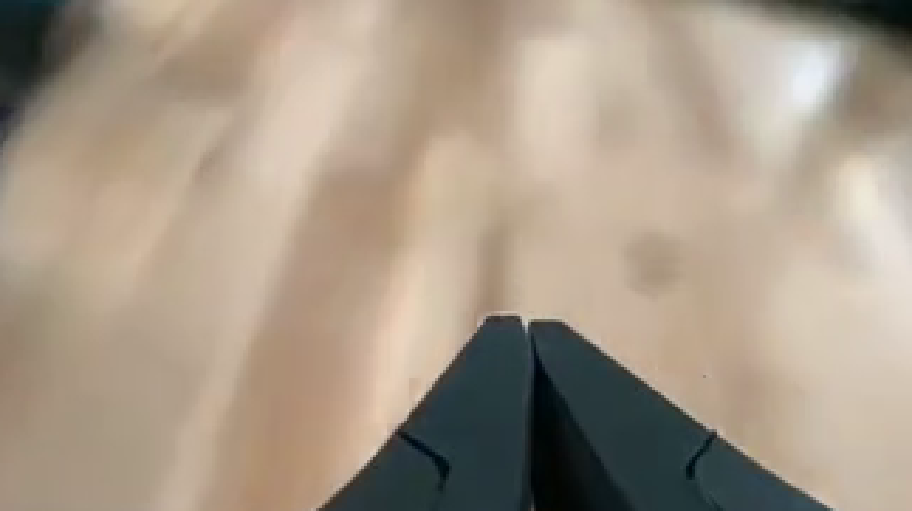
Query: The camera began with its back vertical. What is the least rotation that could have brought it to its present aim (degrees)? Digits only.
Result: 39
